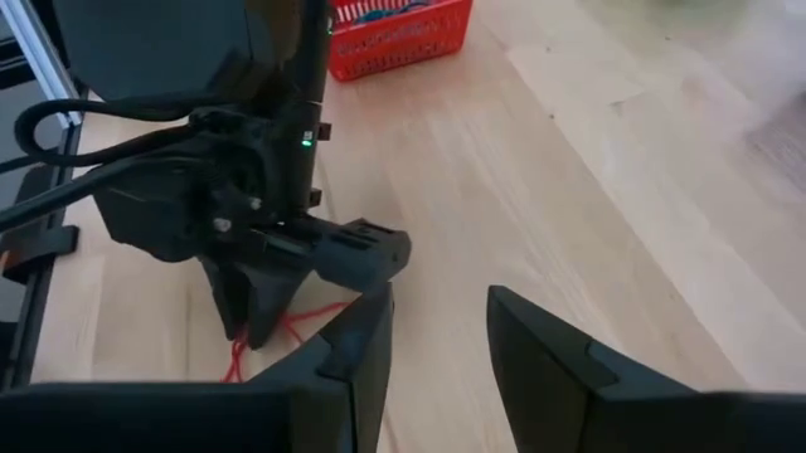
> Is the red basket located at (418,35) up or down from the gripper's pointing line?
It's up in the gripper's frame.
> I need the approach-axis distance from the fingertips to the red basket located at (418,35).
Around 0.299m forward.
